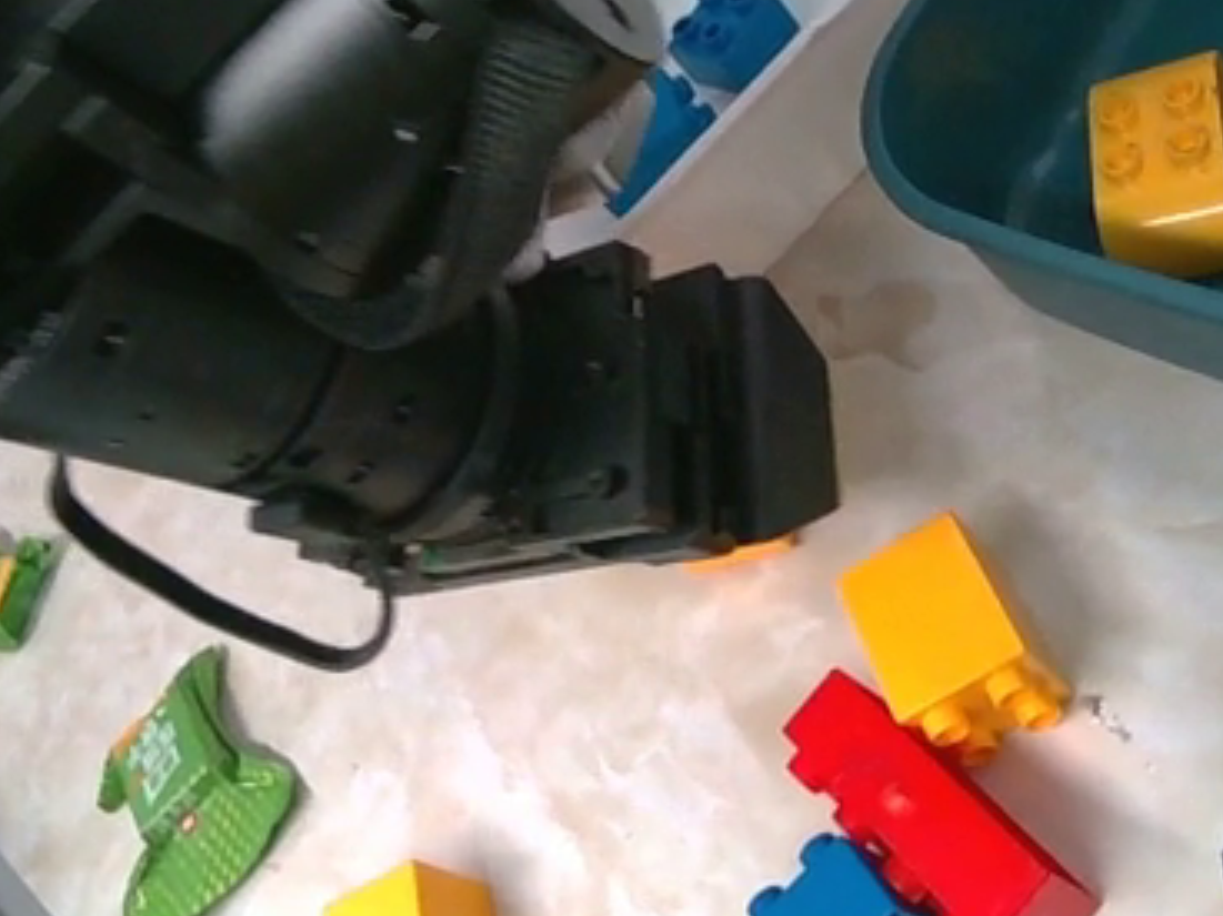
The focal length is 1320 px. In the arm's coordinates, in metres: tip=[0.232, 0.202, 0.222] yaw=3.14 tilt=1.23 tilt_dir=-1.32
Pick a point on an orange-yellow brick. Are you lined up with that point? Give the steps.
Orange-yellow brick: pixel (961, 674)
Spot straight below the gripper: below the picture
Gap right in the picture ≈ -0.033 m
Gap up in the picture ≈ 0.083 m
Picture right, in the arm's axes = (cos(yaw), sin(yaw)) = (cos(3.14), sin(3.14)) = (-1.000, 0.002)
Picture up, in the arm's axes = (-sin(yaw), cos(yaw)) = (-0.002, -1.000)
Move = gap right * picture right + gap up * picture up = -0.033 * (-1.000, 0.002) + 0.083 * (-0.002, -1.000) = (0.033, -0.083) m
Target = tip + move = (0.232, 0.202) + (0.033, -0.083) = (0.265, 0.119) m
Distance to move = sqrt(0.033^2 + (-0.083)^2) = 0.089 m
Lined up (within 0.02 m)? 0.089 >= 0.02, so no
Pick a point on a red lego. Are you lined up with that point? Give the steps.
Red lego: pixel (954, 857)
Spot straight below the gripper: below the picture
Gap right in the picture ≈ -0.042 m
Gap up in the picture ≈ 0.048 m
Picture right, in the arm's axes = (cos(yaw), sin(yaw)) = (cos(3.14), sin(3.14)) = (-1.000, 0.002)
Picture up, in the arm's axes = (-sin(yaw), cos(yaw)) = (-0.002, -1.000)
Move = gap right * picture right + gap up * picture up = -0.042 * (-1.000, 0.002) + 0.048 * (-0.002, -1.000) = (0.042, -0.048) m
Target = tip + move = (0.232, 0.202) + (0.042, -0.048) = (0.274, 0.154) m
Distance to move = sqrt(0.042^2 + (-0.048)^2) = 0.064 m
Lined up (within 0.02 m)? 0.064 >= 0.02, so no
